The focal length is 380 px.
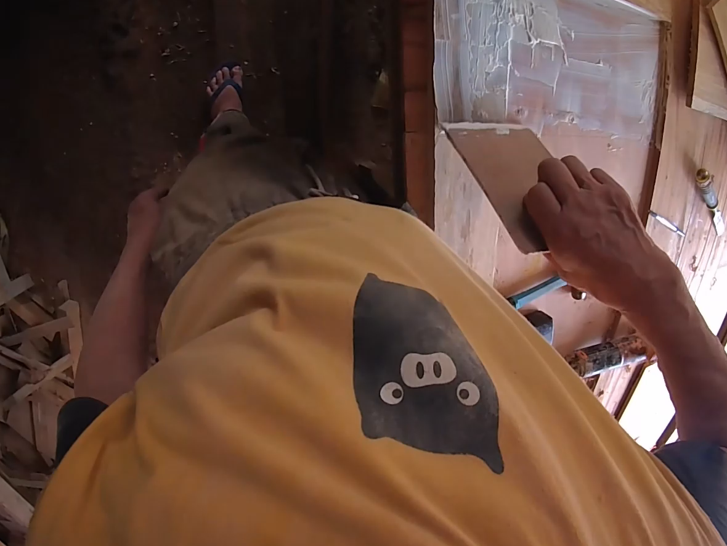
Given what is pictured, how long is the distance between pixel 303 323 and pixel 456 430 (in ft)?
0.315

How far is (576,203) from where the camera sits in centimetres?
26.0

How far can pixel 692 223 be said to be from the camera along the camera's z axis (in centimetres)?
53.3

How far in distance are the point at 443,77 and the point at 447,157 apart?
93mm

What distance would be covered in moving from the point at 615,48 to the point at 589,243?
351 millimetres

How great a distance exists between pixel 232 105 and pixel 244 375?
3.419 feet

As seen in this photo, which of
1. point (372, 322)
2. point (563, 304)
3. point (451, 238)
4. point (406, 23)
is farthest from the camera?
point (563, 304)

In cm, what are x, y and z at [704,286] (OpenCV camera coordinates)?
(81.0, 2.0, 63.6)

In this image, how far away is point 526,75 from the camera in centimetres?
37.7

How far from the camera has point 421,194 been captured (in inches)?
17.10

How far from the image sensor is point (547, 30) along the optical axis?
13.77 inches

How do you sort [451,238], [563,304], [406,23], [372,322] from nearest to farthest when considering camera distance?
[372,322] → [406,23] → [451,238] → [563,304]

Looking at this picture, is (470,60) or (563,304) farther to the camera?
(563,304)

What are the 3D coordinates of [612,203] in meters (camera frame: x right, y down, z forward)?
(0.198, -0.060, 0.255)

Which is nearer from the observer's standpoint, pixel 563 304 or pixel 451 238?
pixel 451 238

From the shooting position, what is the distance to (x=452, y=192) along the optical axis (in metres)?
0.431

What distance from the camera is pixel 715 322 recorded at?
0.731 meters

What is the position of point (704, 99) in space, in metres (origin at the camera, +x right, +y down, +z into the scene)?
(0.542, -0.305, 0.383)

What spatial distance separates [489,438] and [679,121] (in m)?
0.613

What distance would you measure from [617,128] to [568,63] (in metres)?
0.134

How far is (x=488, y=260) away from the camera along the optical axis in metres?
0.489

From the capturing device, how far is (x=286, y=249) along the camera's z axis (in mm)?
253
